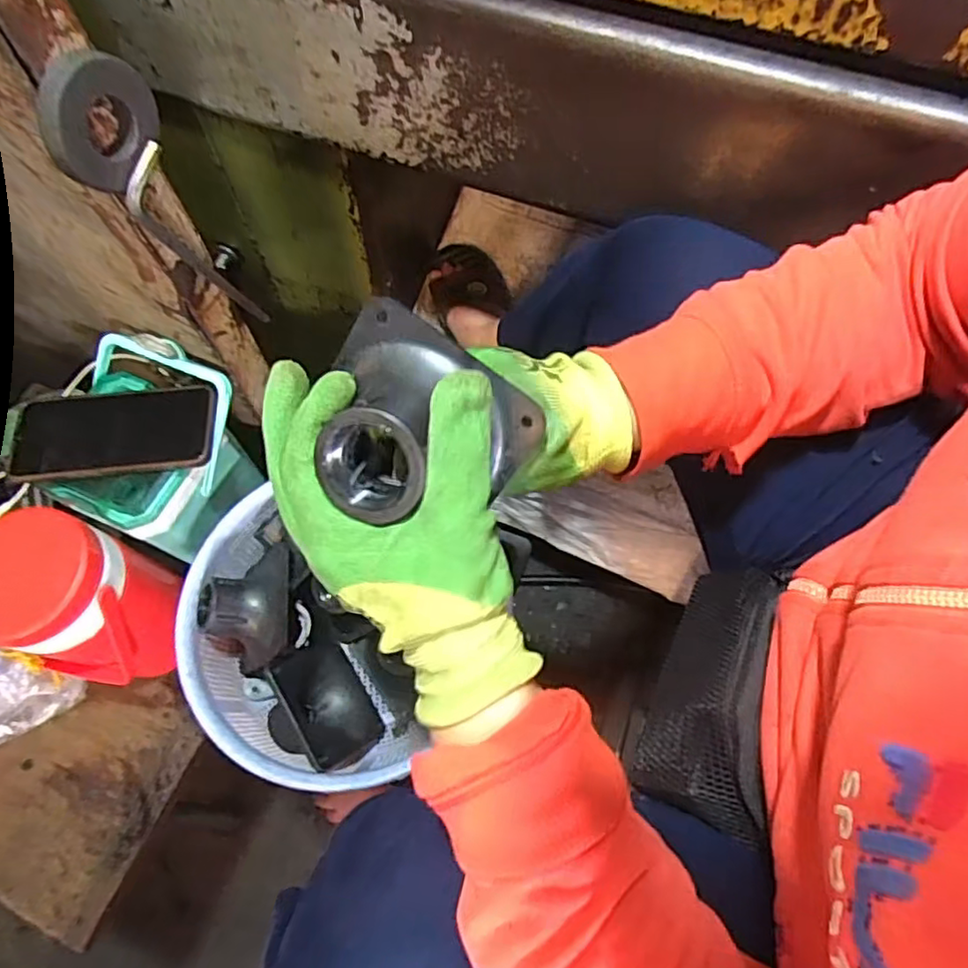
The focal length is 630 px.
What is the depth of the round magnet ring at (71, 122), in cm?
35.3
